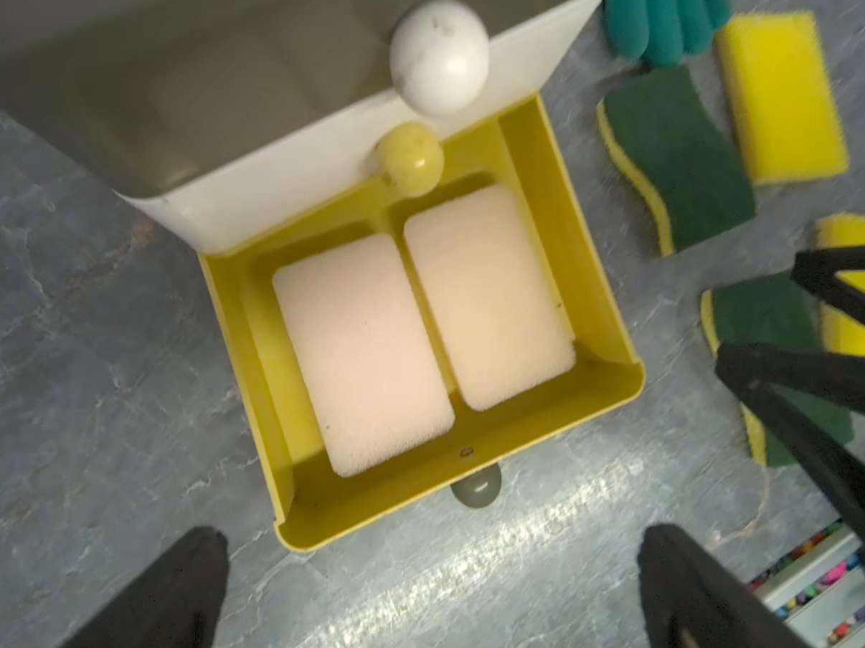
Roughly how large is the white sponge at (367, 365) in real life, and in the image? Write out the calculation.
Actual size ≈ 11.2 cm
Endpoints: (329, 250), (397, 453)
Apparent size = √((397 - 329)² + (453 - 250)²) = 214 px
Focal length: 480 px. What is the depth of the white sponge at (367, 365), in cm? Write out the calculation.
Distance from the camera = focal length · actual size / apparent size = 480 · 11.2 / 214 = 25.1 cm
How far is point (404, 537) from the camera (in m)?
0.285
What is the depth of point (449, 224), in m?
0.287
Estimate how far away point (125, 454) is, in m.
0.268
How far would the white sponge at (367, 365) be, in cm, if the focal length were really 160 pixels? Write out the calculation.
Distance from the camera = focal length · actual size / apparent size = 160 · 11.2 / 214 = 8.4 cm
